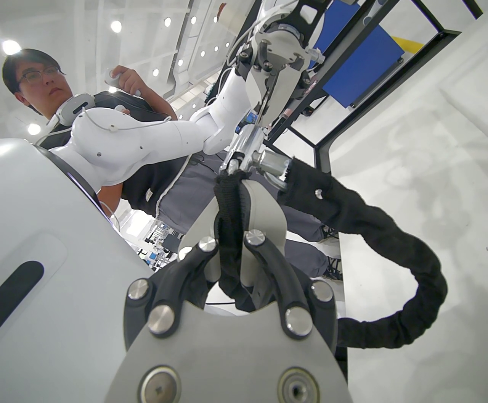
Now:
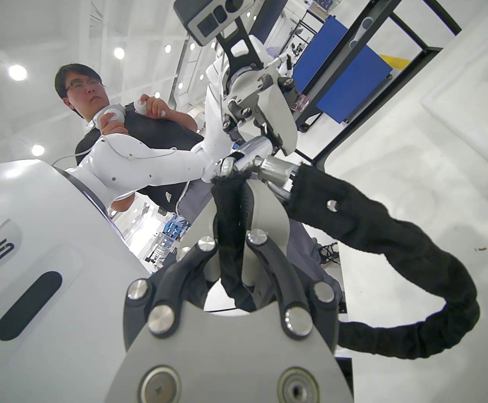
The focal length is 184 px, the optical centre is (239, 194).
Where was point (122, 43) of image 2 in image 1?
[119, 16]
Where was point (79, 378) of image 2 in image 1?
[67, 368]
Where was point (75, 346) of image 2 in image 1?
[61, 337]
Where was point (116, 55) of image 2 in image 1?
[113, 28]
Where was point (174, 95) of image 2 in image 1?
[174, 72]
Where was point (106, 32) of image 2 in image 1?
[102, 4]
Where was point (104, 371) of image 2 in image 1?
[93, 362]
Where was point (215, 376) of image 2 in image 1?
on the gripper
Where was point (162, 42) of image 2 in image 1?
[162, 14]
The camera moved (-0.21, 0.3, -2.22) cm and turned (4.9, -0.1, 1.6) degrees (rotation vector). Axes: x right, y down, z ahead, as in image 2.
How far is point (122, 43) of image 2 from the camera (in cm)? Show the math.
In image 1: (119, 16)
Lens distortion: too large to triangulate
Depth ~ 334.8 cm
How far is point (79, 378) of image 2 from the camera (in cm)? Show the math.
In image 1: (67, 368)
Lens distortion: too large to triangulate
Depth ~ 17.4 cm
